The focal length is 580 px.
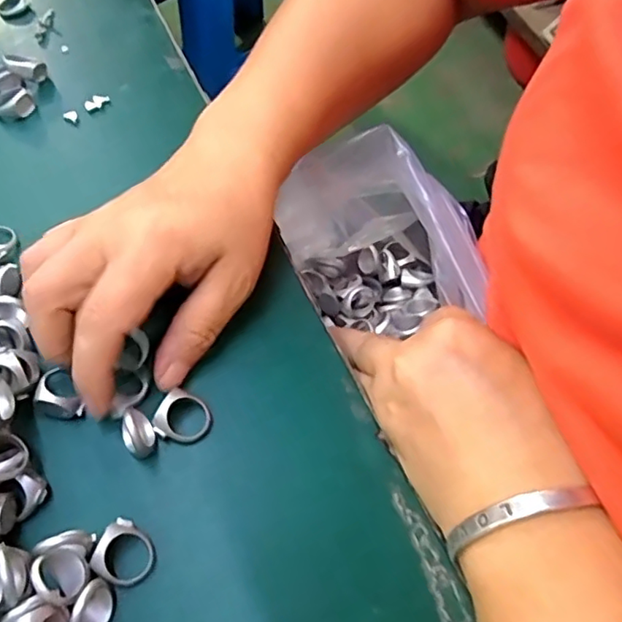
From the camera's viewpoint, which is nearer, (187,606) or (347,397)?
(187,606)

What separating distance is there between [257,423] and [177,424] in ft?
0.113

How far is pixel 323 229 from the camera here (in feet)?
1.246

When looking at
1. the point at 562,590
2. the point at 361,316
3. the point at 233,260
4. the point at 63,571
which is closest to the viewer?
the point at 562,590

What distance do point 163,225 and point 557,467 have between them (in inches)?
6.51

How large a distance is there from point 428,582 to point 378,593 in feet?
0.062

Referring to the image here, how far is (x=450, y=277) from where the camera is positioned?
0.306 m

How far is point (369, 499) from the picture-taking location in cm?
23.5

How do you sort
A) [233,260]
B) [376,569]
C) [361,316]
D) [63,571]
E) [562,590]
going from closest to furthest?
[562,590] → [63,571] → [376,569] → [233,260] → [361,316]

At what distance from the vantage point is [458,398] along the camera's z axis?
0.216 m

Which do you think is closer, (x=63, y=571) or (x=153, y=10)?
(x=63, y=571)

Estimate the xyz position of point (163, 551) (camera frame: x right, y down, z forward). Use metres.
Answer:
(-0.058, 0.095, 0.219)

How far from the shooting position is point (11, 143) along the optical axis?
329 mm

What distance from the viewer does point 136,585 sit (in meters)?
0.211

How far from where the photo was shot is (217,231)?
0.783 ft

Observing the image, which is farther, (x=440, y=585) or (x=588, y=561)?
(x=440, y=585)

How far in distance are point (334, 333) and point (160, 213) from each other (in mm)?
112

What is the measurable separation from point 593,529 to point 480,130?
1260 mm

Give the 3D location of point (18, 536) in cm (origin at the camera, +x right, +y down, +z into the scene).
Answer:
(-11.5, 8.9, 21.4)

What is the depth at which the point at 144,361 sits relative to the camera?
25.3 centimetres

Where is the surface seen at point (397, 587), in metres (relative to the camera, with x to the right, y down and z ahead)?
(0.031, 0.104, 0.217)

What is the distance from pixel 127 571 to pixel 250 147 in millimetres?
184

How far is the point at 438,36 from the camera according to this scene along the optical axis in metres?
0.327
